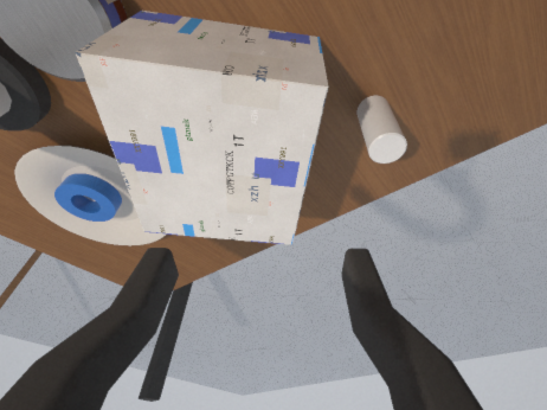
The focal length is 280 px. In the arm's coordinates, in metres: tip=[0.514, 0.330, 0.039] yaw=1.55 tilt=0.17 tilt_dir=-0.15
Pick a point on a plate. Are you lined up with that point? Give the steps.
Plate: pixel (64, 164)
Where the gripper would land: (274, 129)
Gap right in the image ~ -0.242 m
Gap up in the image ~ -0.106 m
Image right, in the arm's axes = (cos(yaw), sin(yaw)) = (cos(1.55), sin(1.55)) = (0.021, 1.000)
Image up, in the arm's axes = (-sin(yaw), cos(yaw)) = (-1.000, 0.021)
Move = gap right * image right + gap up * image up = -0.242 * (0.021, 1.000) + (-0.106) * (-1.000, 0.021) = (0.101, -0.244) m
Target = tip + move = (0.514, 0.330) + (0.101, -0.244) = (0.615, 0.086) m
Length of the move = sqrt(0.101**2 + (-0.244)**2) = 0.264 m
Lined up (within 0.02 m)? 0.264 >= 0.02, so no
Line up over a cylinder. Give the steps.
Cylinder: pixel (380, 130)
Where the gripper would land: (274, 129)
Gap right in the image ~ 0.081 m
Gap up in the image ~ -0.020 m
Image right, in the arm's axes = (cos(yaw), sin(yaw)) = (cos(1.55), sin(1.55)) = (0.021, 1.000)
Image up, in the arm's axes = (-sin(yaw), cos(yaw)) = (-1.000, 0.021)
Move = gap right * image right + gap up * image up = 0.081 * (0.021, 1.000) + (-0.020) * (-1.000, 0.021) = (0.022, 0.081) m
Target = tip + move = (0.514, 0.330) + (0.022, 0.081) = (0.536, 0.411) m
Length of the move = sqrt(0.022**2 + 0.081**2) = 0.084 m
Lined up before moving (within 0.02 m)? 0.084 >= 0.02, so no
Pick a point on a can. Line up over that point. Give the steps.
Can: pixel (52, 14)
Where the gripper would land: (274, 129)
Gap right in the image ~ -0.152 m
Gap up in the image ~ 0.047 m
Image right, in the arm's axes = (cos(yaw), sin(yaw)) = (cos(1.55), sin(1.55)) = (0.021, 1.000)
Image up, in the arm's axes = (-sin(yaw), cos(yaw)) = (-1.000, 0.021)
Move = gap right * image right + gap up * image up = -0.152 * (0.021, 1.000) + 0.047 * (-1.000, 0.021) = (-0.050, -0.151) m
Target = tip + move = (0.514, 0.330) + (-0.050, -0.151) = (0.464, 0.179) m
Length of the move = sqrt((-0.050)**2 + (-0.151)**2) = 0.159 m
Lined up before moving (within 0.02 m)? 0.159 >= 0.02, so no
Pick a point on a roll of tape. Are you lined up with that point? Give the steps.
Roll of tape: pixel (84, 204)
Where the gripper would land: (274, 129)
Gap right in the image ~ -0.246 m
Gap up in the image ~ -0.166 m
Image right, in the arm's axes = (cos(yaw), sin(yaw)) = (cos(1.55), sin(1.55)) = (0.021, 1.000)
Image up, in the arm's axes = (-sin(yaw), cos(yaw)) = (-1.000, 0.021)
Move = gap right * image right + gap up * image up = -0.246 * (0.021, 1.000) + (-0.166) * (-1.000, 0.021) = (0.161, -0.249) m
Target = tip + move = (0.514, 0.330) + (0.161, -0.249) = (0.675, 0.081) m
Length of the move = sqrt(0.161**2 + (-0.249)**2) = 0.297 m
Lined up (within 0.02 m)? 0.297 >= 0.02, so no
